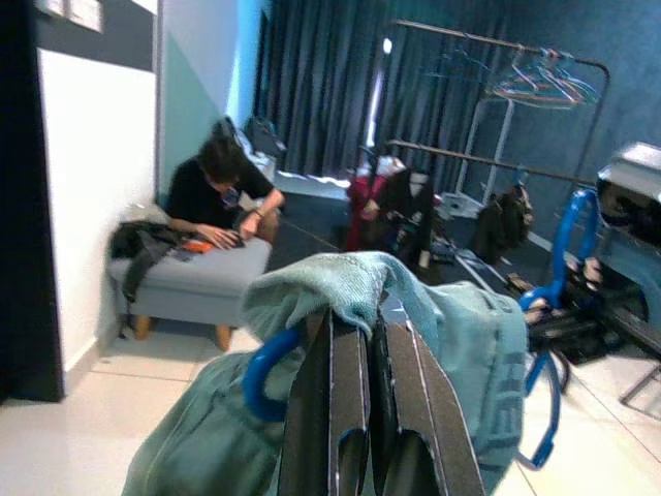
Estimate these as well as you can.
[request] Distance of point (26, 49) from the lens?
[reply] 963 millimetres
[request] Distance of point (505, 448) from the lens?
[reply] 159 millimetres
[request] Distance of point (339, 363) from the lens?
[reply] 77 millimetres
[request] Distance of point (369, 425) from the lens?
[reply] 75 millimetres
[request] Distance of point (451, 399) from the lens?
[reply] 73 millimetres
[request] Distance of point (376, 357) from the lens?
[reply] 83 millimetres
